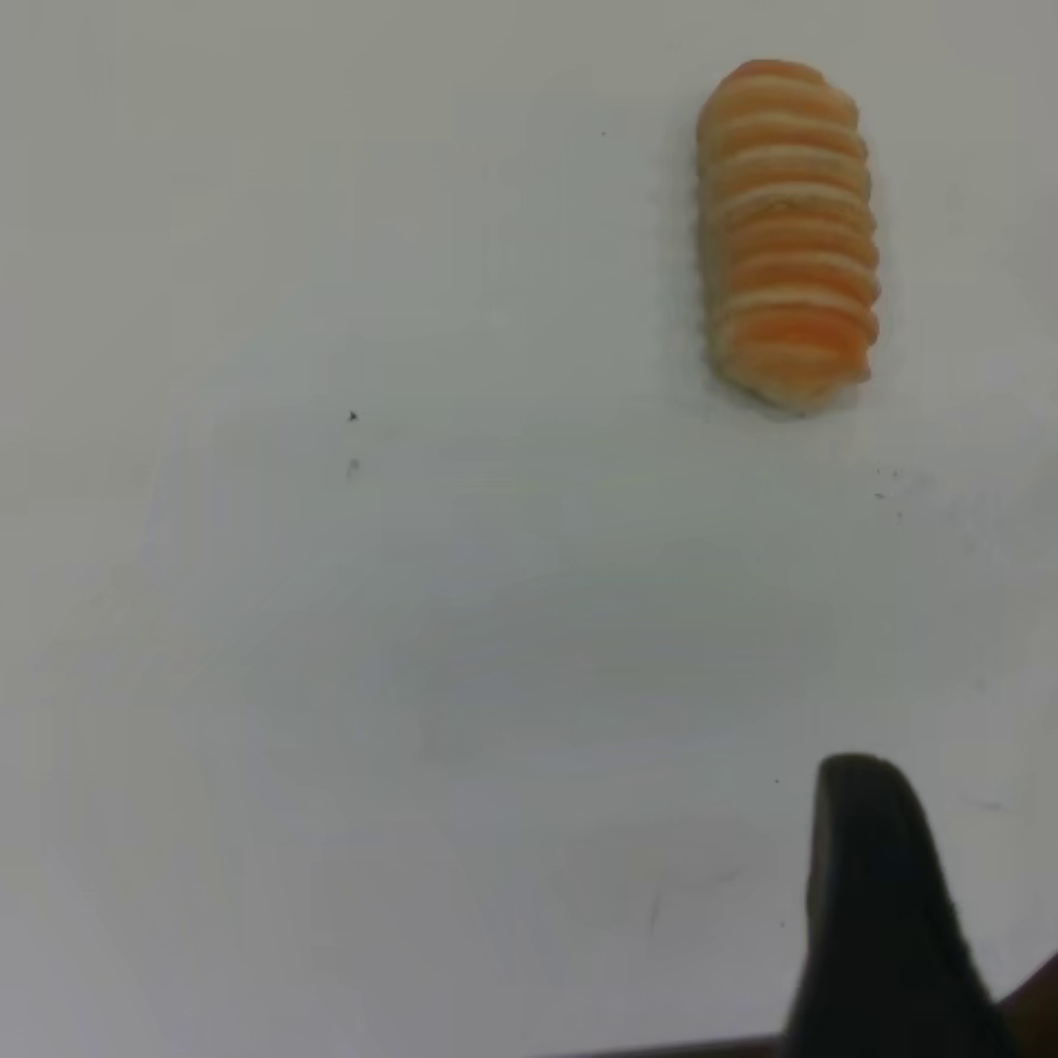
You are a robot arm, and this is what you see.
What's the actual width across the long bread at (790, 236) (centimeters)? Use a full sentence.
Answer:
The real width of the long bread at (790, 236) is roughly 6.6 centimeters.
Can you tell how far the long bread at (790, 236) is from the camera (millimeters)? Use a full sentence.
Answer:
The depth of the long bread at (790, 236) is 474 millimeters.
